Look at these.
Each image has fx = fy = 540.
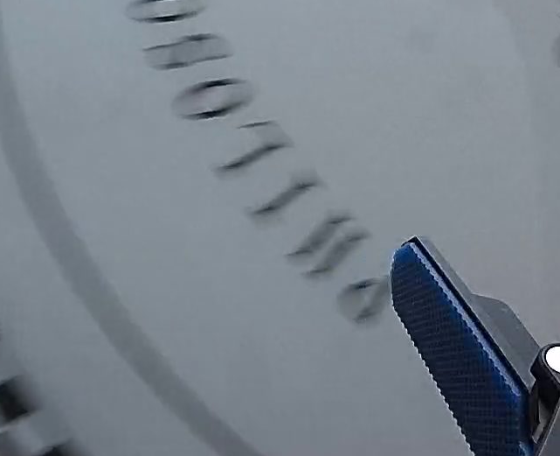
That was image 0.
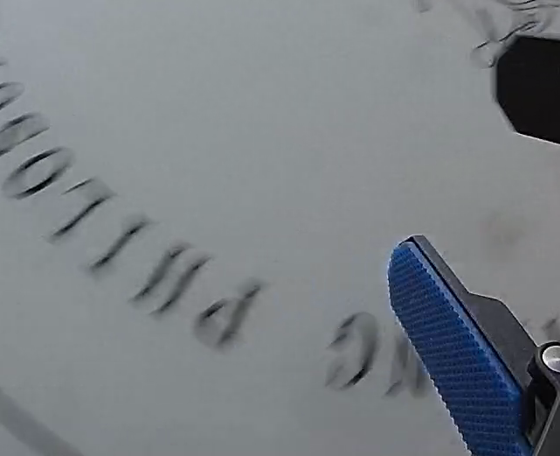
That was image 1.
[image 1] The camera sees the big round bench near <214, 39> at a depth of 0.22 m.
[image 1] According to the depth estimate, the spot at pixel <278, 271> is 0.18 m from the camera.
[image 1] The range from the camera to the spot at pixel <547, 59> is 0.08 m.
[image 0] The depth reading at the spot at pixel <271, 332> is 0.17 m.
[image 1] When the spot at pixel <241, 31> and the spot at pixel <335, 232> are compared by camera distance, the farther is the spot at pixel <241, 31>.
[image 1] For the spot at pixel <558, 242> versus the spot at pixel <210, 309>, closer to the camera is the spot at pixel <210, 309>.
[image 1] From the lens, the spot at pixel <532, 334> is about 0.19 m away.
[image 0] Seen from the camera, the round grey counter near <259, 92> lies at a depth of 0.19 m.
